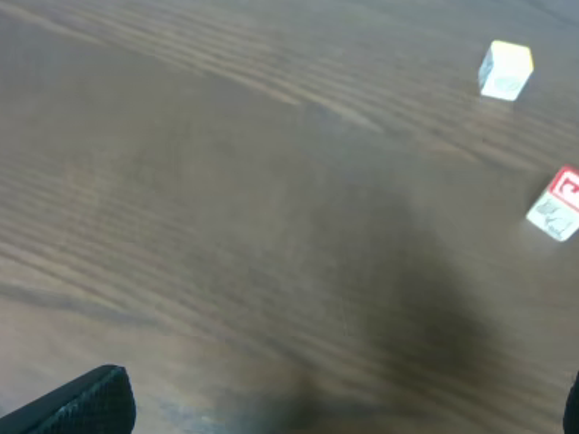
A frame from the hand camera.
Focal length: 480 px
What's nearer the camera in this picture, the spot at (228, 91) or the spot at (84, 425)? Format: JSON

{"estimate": "spot at (84, 425)"}

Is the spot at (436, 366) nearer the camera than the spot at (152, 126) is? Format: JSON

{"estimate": true}

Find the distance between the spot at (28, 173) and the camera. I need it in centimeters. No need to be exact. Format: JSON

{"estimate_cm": 30}

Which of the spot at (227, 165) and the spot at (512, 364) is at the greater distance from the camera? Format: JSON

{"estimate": "spot at (227, 165)"}

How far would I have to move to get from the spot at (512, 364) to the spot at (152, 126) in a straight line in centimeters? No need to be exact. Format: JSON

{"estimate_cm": 27}

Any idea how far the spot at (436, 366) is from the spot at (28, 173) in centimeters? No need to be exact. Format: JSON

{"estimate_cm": 26}

